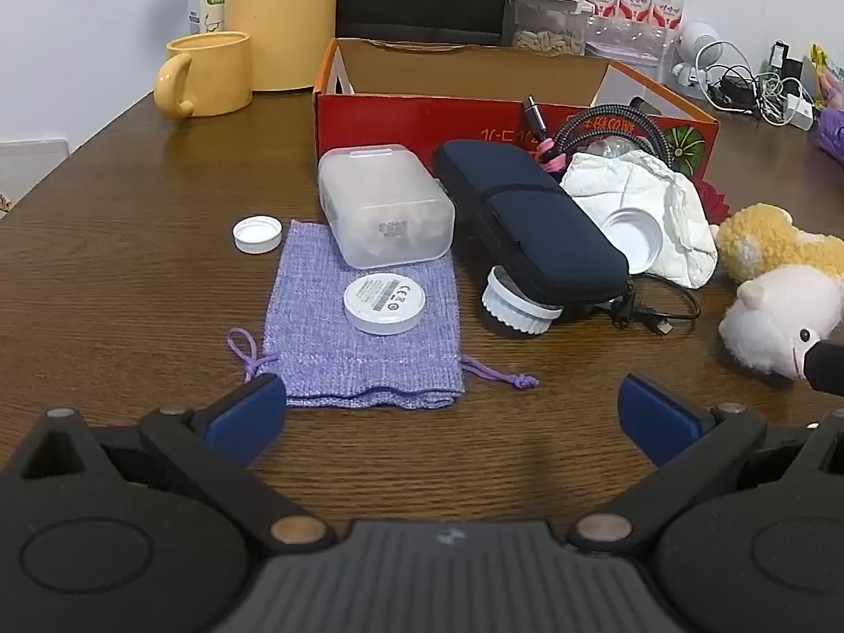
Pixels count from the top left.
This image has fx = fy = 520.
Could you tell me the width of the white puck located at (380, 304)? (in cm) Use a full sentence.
A grasp on the white puck located at (380, 304) requires a jaw opening of about 4cm.

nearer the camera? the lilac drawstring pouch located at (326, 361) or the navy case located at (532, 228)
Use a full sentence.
Between the lilac drawstring pouch located at (326, 361) and the navy case located at (532, 228), the one more in the foreground is the lilac drawstring pouch.

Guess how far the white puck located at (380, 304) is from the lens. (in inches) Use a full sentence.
Along the camera's viewing axis, the white puck located at (380, 304) is 10in out.

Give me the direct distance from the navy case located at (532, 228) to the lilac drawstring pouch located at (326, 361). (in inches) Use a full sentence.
As the crow flies, the navy case located at (532, 228) to the lilac drawstring pouch located at (326, 361) is 5in.

